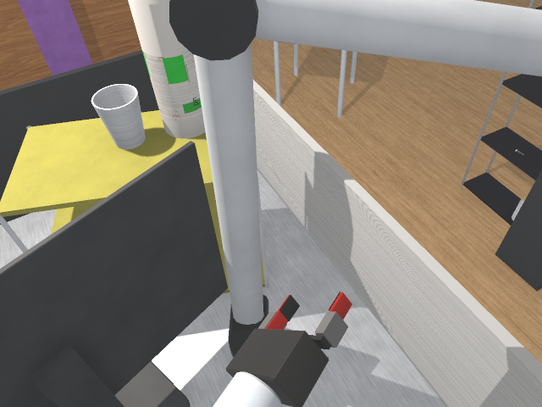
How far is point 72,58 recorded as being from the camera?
252.9 centimetres

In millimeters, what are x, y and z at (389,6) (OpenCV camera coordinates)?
(93, -155, 341)

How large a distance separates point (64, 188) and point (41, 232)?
1.476 ft

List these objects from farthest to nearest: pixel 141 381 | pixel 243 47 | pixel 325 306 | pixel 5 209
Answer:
pixel 325 306 > pixel 141 381 > pixel 5 209 > pixel 243 47

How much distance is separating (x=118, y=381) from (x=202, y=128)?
43.8 centimetres

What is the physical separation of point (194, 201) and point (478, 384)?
1.773 feet

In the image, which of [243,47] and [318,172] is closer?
[243,47]

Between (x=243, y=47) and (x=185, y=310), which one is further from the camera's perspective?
(x=185, y=310)

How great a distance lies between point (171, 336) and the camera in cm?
74.5

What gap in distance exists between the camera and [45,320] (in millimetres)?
510

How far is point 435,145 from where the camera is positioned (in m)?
2.362

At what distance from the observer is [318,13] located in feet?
1.115

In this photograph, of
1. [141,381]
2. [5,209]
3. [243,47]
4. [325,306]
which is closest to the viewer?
[243,47]

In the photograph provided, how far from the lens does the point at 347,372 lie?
0.793 meters

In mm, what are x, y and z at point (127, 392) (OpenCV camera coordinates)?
(-258, 339, 779)

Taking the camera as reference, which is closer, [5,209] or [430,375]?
[5,209]

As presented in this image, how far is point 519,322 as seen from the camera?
164.6cm

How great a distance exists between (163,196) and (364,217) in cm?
41.1

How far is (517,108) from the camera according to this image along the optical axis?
2551 mm

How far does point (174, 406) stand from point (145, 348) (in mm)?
137

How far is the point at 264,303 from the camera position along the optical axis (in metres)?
0.759

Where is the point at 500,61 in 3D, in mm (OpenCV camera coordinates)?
(193, -119, 364)

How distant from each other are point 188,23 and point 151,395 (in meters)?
0.668
